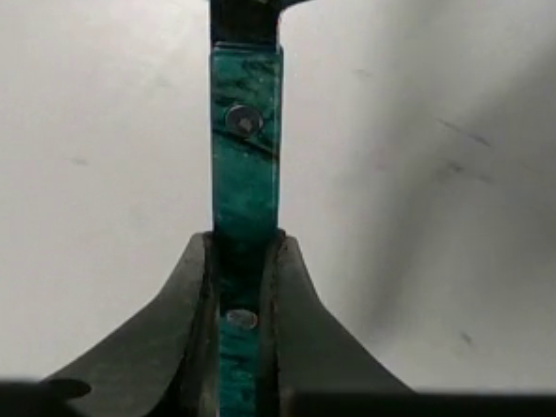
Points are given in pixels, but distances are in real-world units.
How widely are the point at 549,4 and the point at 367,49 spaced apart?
0.048 m

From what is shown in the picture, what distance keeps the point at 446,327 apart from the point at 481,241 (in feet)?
0.104

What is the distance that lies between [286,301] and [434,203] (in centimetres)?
11.8

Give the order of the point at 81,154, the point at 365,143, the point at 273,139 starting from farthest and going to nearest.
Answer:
the point at 81,154 → the point at 365,143 → the point at 273,139

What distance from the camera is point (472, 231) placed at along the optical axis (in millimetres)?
215

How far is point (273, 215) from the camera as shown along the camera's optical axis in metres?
0.134

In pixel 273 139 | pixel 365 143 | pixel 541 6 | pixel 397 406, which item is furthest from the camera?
pixel 365 143

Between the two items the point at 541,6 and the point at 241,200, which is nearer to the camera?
the point at 241,200

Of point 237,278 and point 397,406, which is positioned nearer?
point 397,406

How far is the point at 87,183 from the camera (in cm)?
24.0

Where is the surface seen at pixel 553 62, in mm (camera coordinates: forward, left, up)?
(190, -72, 38)

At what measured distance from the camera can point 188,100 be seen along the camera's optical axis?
0.220 m

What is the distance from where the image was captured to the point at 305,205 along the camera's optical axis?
22.5 centimetres

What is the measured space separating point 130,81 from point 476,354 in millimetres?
136

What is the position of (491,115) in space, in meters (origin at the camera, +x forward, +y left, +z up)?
(0.200, -0.058, 0.025)

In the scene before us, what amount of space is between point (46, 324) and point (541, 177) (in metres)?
0.177

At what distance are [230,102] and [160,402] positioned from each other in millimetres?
65

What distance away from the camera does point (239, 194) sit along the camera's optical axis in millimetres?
132

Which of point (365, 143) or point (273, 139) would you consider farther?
point (365, 143)

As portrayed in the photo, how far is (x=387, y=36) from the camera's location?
0.650 feet

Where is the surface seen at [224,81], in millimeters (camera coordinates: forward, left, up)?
(121, 9, 21)

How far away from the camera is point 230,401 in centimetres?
14.6

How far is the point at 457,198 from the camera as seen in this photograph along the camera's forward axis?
0.695 feet
